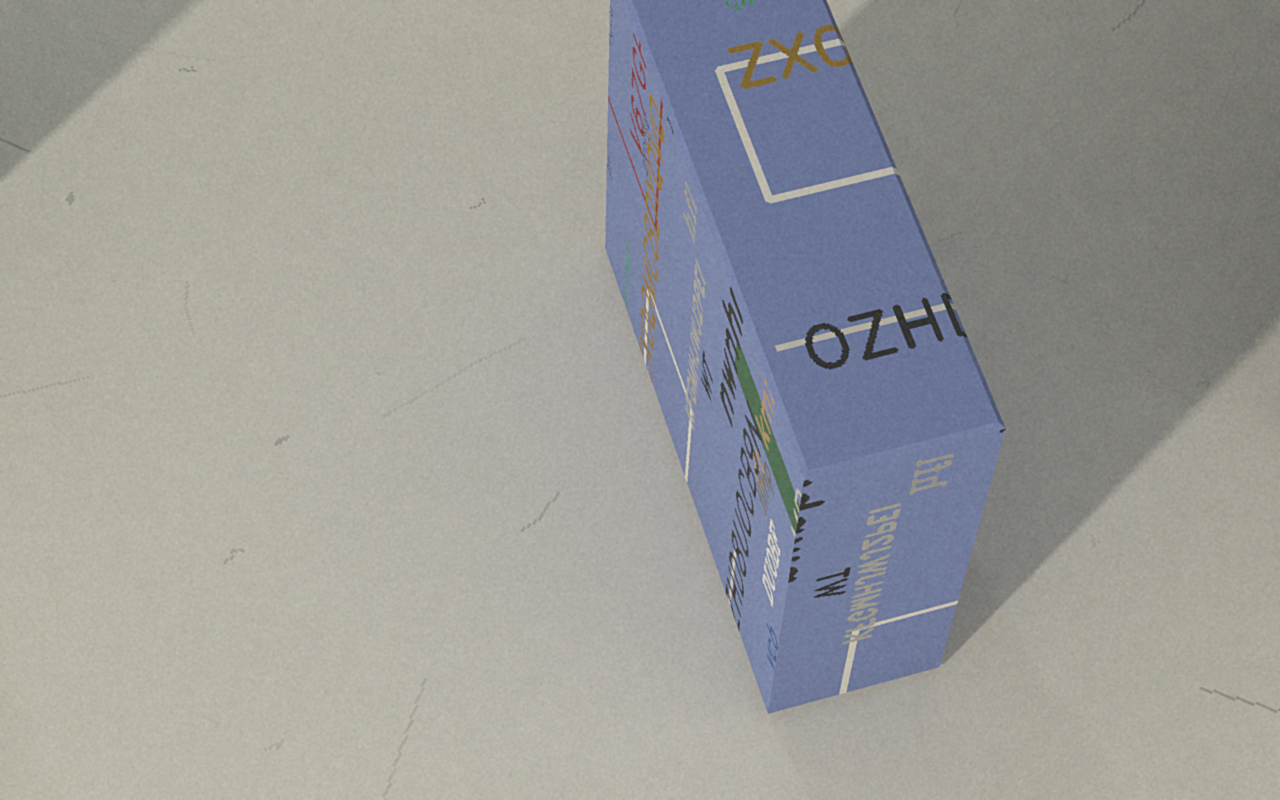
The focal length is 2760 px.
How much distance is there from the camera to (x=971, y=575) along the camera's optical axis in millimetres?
412

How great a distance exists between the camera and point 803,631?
377mm

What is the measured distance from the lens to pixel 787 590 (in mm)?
364

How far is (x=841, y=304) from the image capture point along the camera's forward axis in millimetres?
349

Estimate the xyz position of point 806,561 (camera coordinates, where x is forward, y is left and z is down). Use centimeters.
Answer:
(35.8, -2.2, 2.1)

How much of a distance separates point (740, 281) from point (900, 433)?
1.15 inches

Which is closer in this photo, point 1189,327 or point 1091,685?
point 1091,685

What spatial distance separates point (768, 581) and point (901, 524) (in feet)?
0.084

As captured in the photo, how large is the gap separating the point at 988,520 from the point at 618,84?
0.286 ft

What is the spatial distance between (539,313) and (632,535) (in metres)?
0.042

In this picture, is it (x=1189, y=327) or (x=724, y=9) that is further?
(x=1189, y=327)

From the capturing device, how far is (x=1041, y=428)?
16.71 inches

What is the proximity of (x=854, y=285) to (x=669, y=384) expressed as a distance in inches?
2.61

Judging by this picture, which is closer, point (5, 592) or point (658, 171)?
point (658, 171)

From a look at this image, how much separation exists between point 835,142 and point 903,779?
95mm

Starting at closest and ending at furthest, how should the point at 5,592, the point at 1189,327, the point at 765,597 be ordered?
the point at 765,597 → the point at 5,592 → the point at 1189,327

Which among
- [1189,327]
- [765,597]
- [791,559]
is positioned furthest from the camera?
[1189,327]

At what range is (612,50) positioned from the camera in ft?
1.282

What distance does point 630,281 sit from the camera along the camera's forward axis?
1.387ft

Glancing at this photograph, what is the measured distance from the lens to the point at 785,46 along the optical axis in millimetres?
369

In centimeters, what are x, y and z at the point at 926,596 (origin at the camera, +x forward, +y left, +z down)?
(37.9, -3.9, 2.7)

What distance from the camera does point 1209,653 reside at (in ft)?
1.332

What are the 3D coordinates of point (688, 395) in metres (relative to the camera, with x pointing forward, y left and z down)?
(0.399, -0.007, -0.001)
